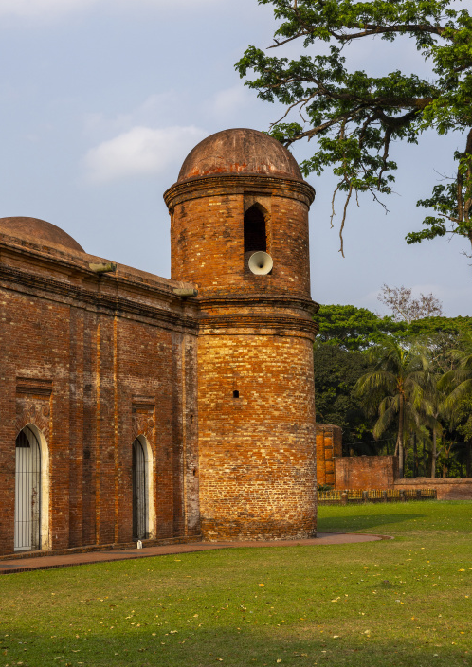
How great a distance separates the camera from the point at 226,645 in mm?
7591

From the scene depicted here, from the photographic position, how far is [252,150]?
69.2 feet

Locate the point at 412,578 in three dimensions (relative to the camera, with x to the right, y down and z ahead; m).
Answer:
(2.49, 3.45, 11.74)

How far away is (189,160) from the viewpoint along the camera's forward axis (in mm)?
21777

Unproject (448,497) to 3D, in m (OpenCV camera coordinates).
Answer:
(10.08, 7.79, 39.53)

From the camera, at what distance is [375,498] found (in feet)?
122

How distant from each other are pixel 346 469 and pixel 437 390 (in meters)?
6.55

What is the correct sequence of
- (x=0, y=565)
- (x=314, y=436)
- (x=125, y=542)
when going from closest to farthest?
(x=0, y=565) < (x=125, y=542) < (x=314, y=436)

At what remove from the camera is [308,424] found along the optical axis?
67.3 feet

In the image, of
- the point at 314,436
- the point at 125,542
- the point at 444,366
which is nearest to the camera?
the point at 125,542

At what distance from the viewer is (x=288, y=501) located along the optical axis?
19.7 m

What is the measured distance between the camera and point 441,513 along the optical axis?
28.6 metres

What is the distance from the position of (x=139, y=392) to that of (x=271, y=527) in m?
4.45

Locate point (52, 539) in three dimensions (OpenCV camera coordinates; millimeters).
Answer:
(-3479, 3911, 15831)

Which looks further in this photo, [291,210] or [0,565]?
[291,210]

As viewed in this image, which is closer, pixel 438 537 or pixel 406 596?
pixel 406 596

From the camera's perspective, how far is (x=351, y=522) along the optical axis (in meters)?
25.8

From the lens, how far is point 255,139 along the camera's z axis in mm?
21339

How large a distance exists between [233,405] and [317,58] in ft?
26.9

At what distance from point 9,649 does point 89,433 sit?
965 centimetres

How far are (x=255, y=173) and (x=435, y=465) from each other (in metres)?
33.1

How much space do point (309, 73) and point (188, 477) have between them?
9533 millimetres

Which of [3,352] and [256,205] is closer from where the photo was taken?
[3,352]
